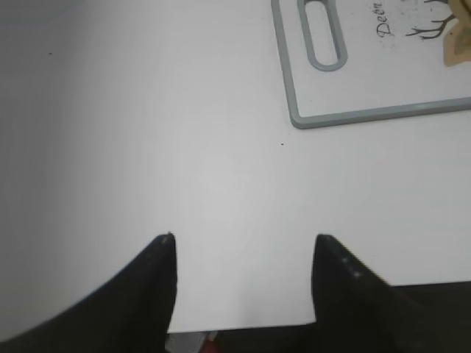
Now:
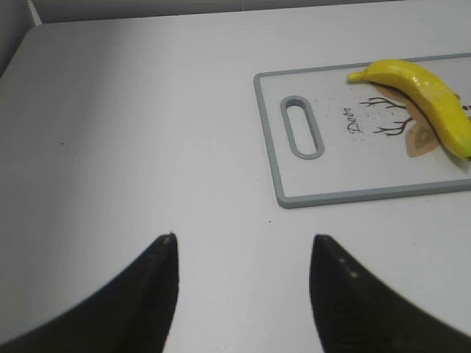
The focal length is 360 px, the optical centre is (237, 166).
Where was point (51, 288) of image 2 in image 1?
[56, 215]
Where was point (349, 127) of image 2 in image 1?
[379, 29]
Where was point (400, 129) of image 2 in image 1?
[439, 31]
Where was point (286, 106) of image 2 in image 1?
[305, 1]
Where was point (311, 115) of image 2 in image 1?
[334, 14]
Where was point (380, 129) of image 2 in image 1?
[414, 30]
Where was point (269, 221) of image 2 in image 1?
[282, 144]
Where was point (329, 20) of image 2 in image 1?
out of view
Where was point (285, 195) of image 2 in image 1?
[300, 115]
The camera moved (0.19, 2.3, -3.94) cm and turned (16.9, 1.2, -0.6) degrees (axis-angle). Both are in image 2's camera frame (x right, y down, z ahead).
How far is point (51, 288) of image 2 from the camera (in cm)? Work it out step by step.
Match in image 1: (56, 215)
Lens distortion: small
Corrected for the turn = (56, 215) rotated by (-16.9, -1.2, 0.6) degrees = (28, 330)
Shift in y = 330 - 288 = 42 px
Pixels from centre = 330 - 166 = 164 px
Depth = (focal length * move down - pixels from centre * move ahead) / shift = (360 * 2.3 - 164 * (-3.94)) / 42 = (828 - (-646.16)) / 42 = 1474.16 / 42 = 35.1 cm
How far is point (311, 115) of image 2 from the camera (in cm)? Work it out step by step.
Match in image 1: (334, 14)
Lens distortion: small
Corrected for the turn = (334, 14) rotated by (-16.9, -1.2, 0.6) degrees = (320, 130)
Shift in y = 130 - 115 = 15 px
Pixels from centre = 130 - 166 = -36 px
Depth = (focal length * move down - pixels from centre * move ahead) / shift = (360 * 2.3 - (-36) * (-3.94)) / 15 = (828 - 141.84) / 15 = 686.16 / 15 = 45.7 cm
